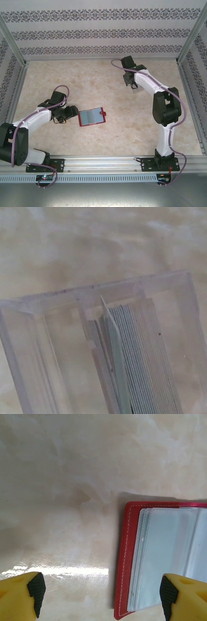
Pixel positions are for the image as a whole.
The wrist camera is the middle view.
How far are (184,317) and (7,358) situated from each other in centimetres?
11.9

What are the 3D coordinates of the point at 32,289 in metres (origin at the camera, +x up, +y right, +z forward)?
(0.012, -0.041, 0.187)

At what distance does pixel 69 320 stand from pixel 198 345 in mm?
93

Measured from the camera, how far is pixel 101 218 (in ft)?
0.67

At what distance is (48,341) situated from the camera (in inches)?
7.26

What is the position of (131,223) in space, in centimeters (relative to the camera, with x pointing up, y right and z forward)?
(5.8, 1.9, 21.1)

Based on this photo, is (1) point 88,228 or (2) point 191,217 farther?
(2) point 191,217

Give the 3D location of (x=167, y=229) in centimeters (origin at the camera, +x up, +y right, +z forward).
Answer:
(5.7, 4.6, 21.8)

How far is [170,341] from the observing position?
0.20m

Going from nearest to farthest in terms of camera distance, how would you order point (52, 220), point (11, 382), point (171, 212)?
1. point (11, 382)
2. point (52, 220)
3. point (171, 212)

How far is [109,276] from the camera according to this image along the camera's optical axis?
0.658ft

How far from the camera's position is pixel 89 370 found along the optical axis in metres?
0.19

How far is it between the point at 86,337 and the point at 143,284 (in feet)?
0.17

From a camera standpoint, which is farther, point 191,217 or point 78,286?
point 191,217

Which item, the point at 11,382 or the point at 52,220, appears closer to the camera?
the point at 11,382

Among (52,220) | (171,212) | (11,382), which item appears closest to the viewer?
(11,382)

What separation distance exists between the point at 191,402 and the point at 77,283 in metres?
0.11

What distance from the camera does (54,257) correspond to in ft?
0.64

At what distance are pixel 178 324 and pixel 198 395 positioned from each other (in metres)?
0.05

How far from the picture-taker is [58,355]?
0.18 metres

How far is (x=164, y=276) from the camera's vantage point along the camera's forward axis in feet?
0.69

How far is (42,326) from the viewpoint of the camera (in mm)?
185

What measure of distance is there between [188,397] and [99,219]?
0.13 m
